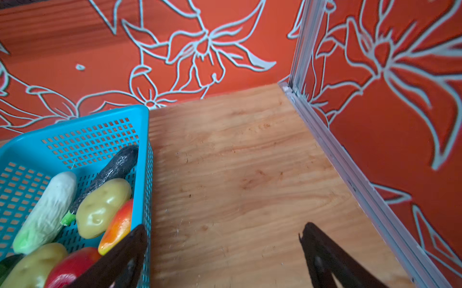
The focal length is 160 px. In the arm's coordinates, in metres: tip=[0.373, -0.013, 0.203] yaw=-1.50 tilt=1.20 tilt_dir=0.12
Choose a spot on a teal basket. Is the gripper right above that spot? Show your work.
Teal basket: at (77, 145)
Where the gripper would land: (240, 267)
Gap right in the picture ≈ -0.317 m
Gap up in the picture ≈ 0.188 m
Picture right, in the arm's axes = (cos(yaw), sin(yaw)) = (cos(-1.50), sin(-1.50)) = (0.071, -0.997)
Picture up, in the arm's axes = (-sin(yaw), cos(yaw)) = (0.997, 0.071)
Move = gap right * picture right + gap up * picture up = -0.317 * (0.071, -0.997) + 0.188 * (0.997, 0.071) = (0.165, 0.329) m
Target = tip + move = (0.373, -0.013) + (0.165, 0.329) = (0.538, 0.316) m
Length of the move = sqrt(0.165^2 + 0.329^2) = 0.368 m
Lined up (within 0.02 m)? 0.368 >= 0.02, so no
